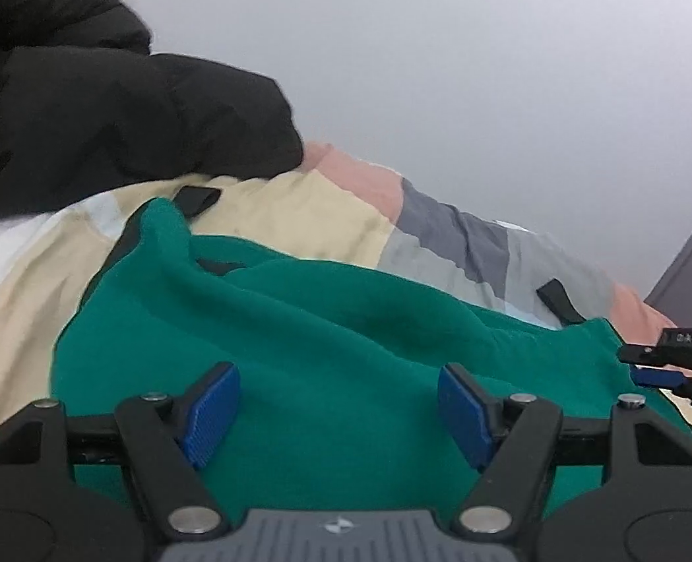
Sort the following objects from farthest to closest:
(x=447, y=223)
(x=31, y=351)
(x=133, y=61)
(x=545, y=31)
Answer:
1. (x=545, y=31)
2. (x=447, y=223)
3. (x=133, y=61)
4. (x=31, y=351)

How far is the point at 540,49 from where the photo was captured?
134.2 cm

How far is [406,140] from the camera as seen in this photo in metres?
1.533

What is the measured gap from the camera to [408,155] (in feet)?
5.118

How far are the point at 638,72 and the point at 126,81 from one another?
159.3 centimetres

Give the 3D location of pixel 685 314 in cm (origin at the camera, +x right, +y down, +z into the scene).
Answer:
(126.2, 13.6, 151.7)

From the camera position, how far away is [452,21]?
132.9 centimetres

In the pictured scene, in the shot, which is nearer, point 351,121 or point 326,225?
point 326,225

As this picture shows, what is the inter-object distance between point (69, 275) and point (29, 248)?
3.7 centimetres

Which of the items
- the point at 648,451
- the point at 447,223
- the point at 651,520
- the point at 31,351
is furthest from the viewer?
the point at 447,223

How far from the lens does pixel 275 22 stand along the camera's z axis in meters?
1.364

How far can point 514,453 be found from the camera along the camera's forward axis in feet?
0.260

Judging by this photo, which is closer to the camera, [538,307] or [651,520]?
[651,520]

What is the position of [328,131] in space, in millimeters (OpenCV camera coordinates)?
(-54, -480, 1540)

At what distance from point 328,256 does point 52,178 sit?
0.250 m

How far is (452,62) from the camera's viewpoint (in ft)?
4.575

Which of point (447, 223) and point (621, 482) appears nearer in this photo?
point (621, 482)

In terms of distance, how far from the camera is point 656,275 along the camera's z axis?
1702 millimetres

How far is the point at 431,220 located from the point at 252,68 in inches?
43.49

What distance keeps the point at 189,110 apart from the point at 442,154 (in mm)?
1246

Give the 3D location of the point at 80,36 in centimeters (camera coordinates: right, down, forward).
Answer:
(-33.4, -30.6, 50.2)

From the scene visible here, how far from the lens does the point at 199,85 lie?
43.5 cm

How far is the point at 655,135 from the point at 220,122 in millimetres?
1593
